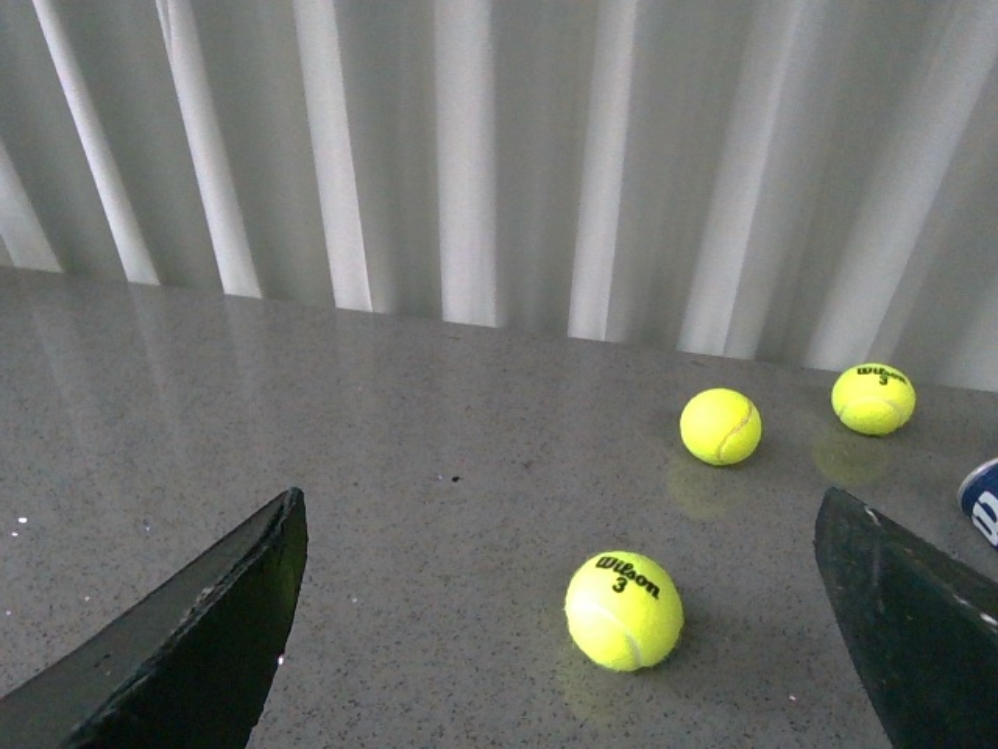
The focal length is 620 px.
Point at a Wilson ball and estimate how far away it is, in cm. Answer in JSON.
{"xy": [621, 599], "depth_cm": 35.5}
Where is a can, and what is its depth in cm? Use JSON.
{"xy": [978, 490], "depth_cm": 47.7}
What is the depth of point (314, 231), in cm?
74.9
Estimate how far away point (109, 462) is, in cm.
52.2
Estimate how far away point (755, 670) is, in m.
0.38
